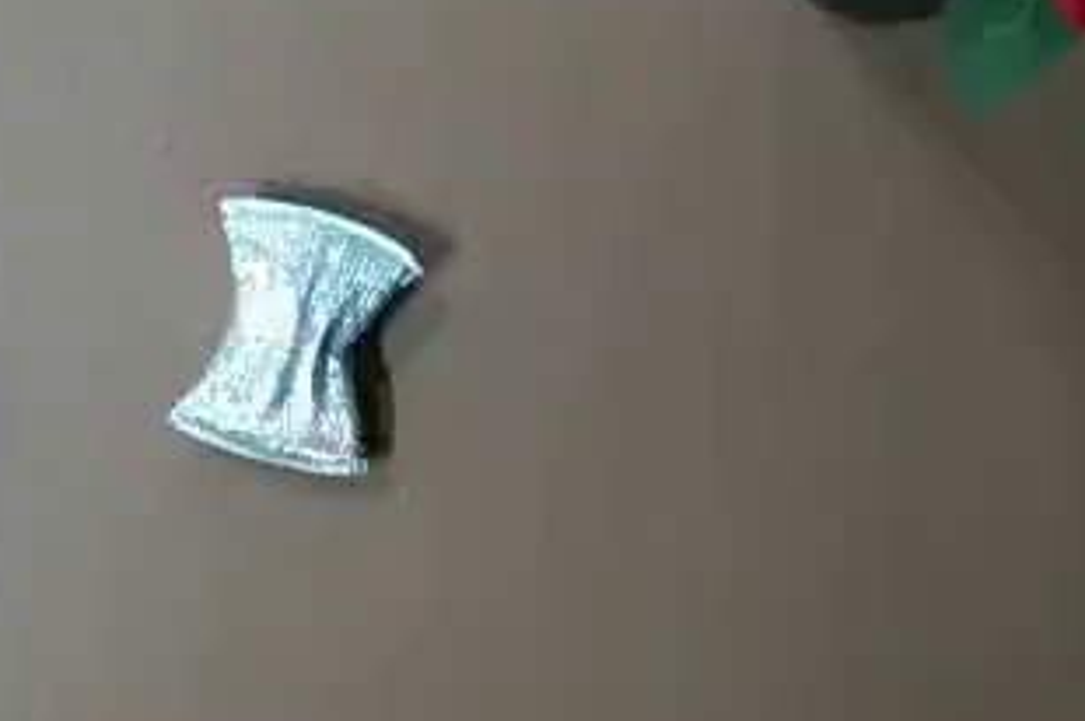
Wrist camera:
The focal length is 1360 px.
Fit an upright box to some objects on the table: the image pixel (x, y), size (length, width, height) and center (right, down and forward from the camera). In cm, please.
1. silver foil wrapper: [309, 281]; [11.8, 9.1, 2.7]; [-11.3, -1.1, 61.0] cm

